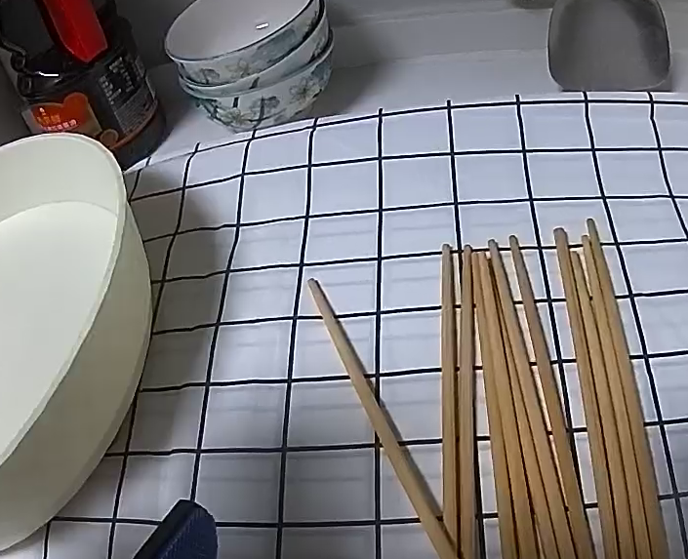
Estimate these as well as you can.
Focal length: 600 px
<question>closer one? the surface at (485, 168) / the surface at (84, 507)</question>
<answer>The surface at (84, 507).</answer>
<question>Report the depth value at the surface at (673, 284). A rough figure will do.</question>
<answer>30 centimetres.</answer>
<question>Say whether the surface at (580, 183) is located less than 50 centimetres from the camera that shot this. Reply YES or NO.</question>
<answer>YES.</answer>
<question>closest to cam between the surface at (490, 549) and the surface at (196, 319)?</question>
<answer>The surface at (490, 549).</answer>
